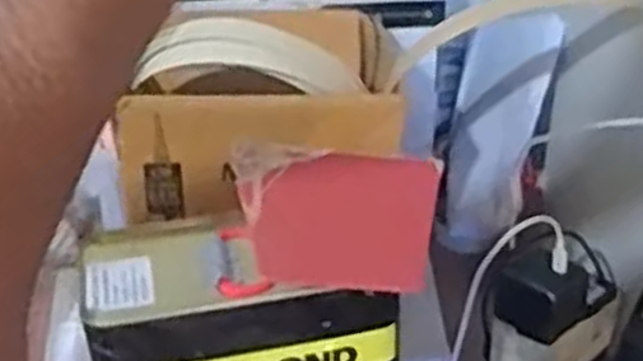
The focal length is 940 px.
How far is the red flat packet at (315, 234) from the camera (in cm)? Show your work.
Endpoints: (237, 231), (433, 227)
Real size ~ 10.2 cm
Apparent size = sqrt((433 - 237)**2 + (231 - 227)**2) = 196 px
Distance = focal length * real size / apparent size = 940 * 10.2 / 196 = 48.9 cm
